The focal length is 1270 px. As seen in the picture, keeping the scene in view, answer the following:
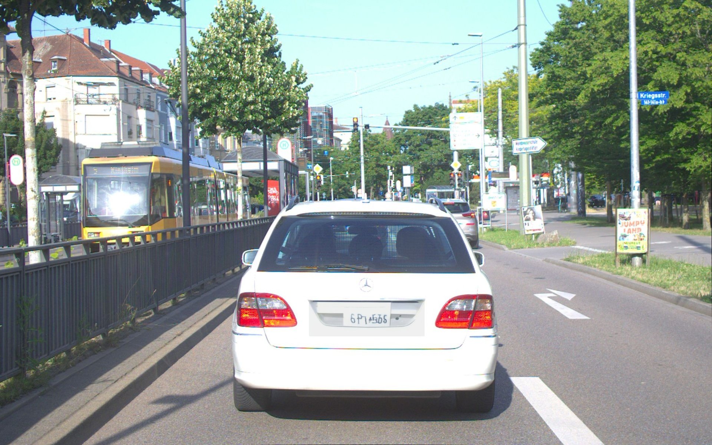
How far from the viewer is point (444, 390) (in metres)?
7.56

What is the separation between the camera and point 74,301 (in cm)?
1021

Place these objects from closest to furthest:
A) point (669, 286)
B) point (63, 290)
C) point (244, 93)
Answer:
point (63, 290) → point (669, 286) → point (244, 93)

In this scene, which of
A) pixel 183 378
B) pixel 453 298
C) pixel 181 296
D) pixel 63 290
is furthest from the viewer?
pixel 181 296

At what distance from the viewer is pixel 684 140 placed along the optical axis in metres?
43.1

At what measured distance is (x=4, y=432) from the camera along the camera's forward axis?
7.51 meters

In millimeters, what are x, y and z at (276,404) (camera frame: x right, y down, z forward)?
(-534, 1274, 8747)

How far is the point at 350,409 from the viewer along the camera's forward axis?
313 inches

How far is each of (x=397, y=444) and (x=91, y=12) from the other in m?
6.00

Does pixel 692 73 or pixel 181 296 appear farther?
pixel 692 73

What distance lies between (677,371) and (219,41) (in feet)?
64.0

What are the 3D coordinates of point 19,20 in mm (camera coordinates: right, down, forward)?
(-3165, -1856, 12037)

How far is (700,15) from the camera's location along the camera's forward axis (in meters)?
44.5

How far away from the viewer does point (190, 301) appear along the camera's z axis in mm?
16237

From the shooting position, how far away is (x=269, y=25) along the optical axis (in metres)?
29.3

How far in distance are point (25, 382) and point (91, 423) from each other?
1.11 m

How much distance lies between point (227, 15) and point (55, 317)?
20.5 meters

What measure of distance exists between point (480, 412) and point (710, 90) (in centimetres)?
3617

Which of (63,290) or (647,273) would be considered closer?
(63,290)

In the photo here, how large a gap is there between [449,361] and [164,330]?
19.7 feet

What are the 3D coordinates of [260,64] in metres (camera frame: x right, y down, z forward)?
(-2.13, -3.47, 28.98)

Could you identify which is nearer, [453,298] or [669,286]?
[453,298]

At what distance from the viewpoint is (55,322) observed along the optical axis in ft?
31.2
